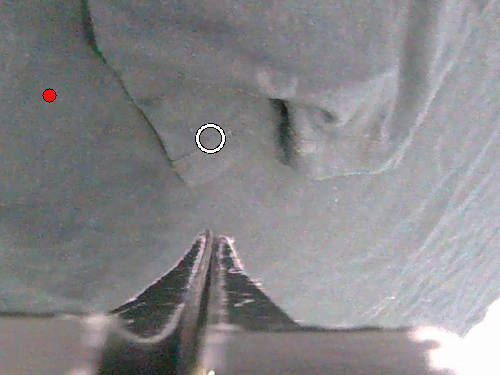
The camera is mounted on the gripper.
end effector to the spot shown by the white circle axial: 55 millimeters
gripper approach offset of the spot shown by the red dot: 38 millimeters
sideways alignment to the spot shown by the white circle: 3 millimeters to the left
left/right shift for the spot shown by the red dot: 58 millimeters to the left
